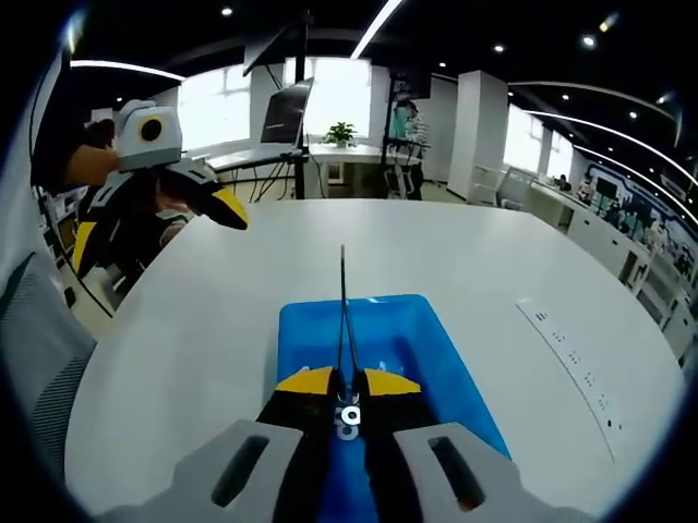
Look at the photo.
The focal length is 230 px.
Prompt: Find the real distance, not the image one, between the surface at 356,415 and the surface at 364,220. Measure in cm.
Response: Approx. 38.7 cm.

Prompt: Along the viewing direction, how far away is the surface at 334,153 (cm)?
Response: Approx. 190.2 cm.

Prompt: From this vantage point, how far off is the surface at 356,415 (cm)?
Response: Approx. 14.1 cm.

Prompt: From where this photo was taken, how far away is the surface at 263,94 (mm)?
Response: Approx. 3123 mm.

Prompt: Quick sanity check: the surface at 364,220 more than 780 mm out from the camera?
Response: No.

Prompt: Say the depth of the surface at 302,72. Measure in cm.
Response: Approx. 58.5 cm.

